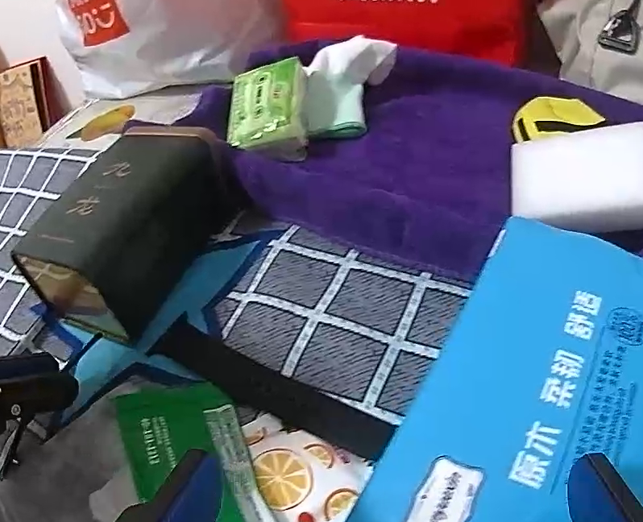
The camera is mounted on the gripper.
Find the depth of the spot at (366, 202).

roughly 10.0 in

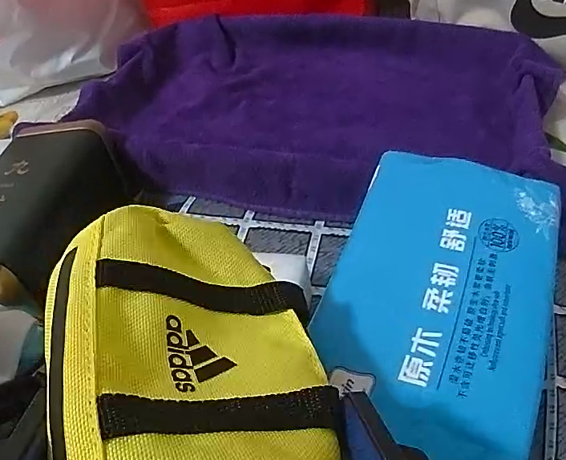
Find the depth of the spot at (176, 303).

roughly 4.9 in

